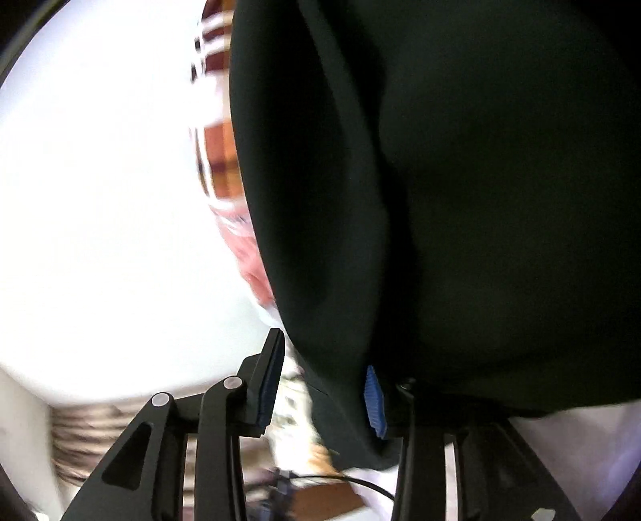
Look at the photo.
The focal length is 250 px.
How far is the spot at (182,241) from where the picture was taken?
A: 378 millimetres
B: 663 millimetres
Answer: B
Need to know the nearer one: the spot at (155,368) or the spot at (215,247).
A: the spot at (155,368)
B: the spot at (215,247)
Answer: B
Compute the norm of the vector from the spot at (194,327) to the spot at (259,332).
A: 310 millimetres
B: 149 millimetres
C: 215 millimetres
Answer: A
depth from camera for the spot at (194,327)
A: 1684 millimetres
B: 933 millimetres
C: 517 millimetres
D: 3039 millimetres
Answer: B
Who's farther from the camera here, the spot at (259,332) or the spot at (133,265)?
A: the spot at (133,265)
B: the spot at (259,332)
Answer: B
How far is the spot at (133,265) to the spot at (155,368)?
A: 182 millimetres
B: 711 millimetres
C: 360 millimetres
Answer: B
